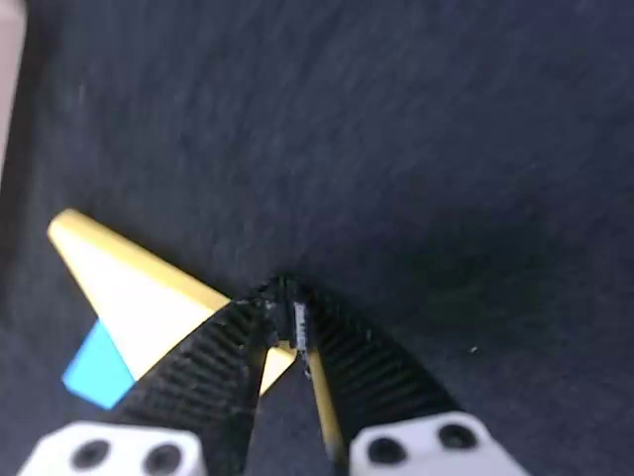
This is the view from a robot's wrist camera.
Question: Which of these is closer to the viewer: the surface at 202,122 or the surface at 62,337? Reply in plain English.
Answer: Of the surface at 62,337 and the surface at 202,122, the one nearer the lens is the surface at 202,122.

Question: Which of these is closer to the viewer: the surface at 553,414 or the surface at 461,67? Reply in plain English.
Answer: Of the surface at 461,67 and the surface at 553,414, the one nearer the lens is the surface at 461,67.

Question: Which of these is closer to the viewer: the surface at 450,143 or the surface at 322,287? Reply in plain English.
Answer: Of the surface at 322,287 and the surface at 450,143, the one nearer the lens is the surface at 450,143.

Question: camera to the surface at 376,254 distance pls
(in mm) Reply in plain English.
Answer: The surface at 376,254 sits 118 mm from the camera.

